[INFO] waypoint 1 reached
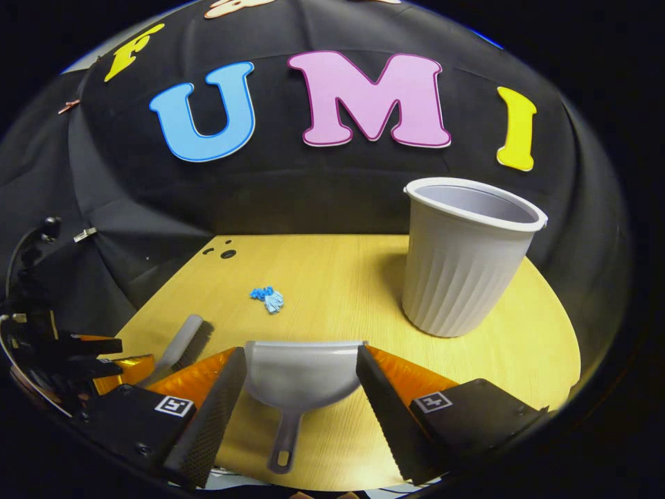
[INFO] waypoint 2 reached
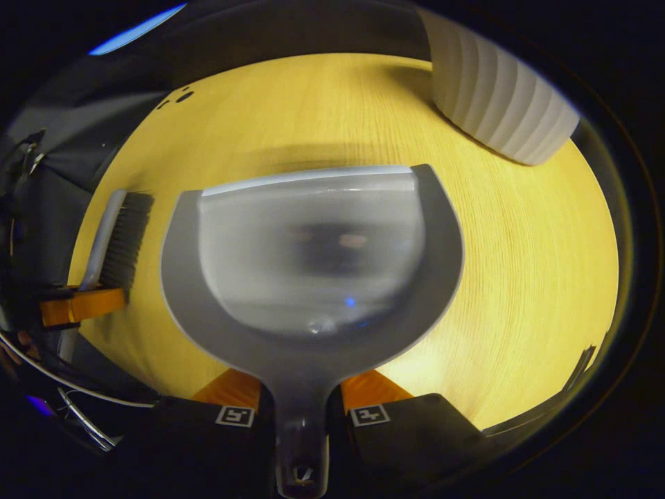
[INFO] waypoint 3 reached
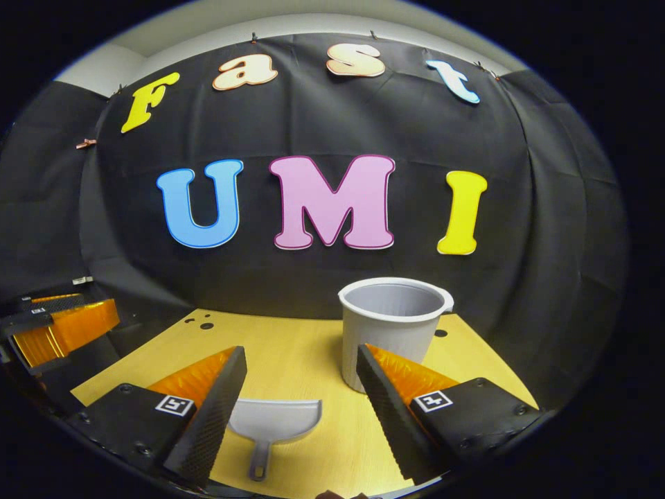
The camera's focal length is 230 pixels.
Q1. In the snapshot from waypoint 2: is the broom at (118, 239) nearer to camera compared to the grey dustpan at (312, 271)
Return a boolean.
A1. False

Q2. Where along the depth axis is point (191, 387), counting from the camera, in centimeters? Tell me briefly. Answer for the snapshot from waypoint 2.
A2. The depth is 15.7 cm.

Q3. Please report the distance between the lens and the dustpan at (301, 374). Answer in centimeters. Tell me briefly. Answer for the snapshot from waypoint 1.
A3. The camera is 28.6 cm from the dustpan at (301, 374).

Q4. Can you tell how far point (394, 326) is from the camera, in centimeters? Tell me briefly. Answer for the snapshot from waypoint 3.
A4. Depth: 32.2 cm.

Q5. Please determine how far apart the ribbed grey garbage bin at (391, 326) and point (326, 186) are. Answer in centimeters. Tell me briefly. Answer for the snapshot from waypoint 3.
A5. Looks like 43.2 cm.

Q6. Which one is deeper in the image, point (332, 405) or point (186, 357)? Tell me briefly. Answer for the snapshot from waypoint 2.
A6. Probably point (186, 357).

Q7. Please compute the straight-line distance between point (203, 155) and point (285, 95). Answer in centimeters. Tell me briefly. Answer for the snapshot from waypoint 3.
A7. About 32.9 cm, straight-line.

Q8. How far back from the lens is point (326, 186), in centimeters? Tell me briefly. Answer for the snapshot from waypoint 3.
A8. Roughly 58.2 cm.

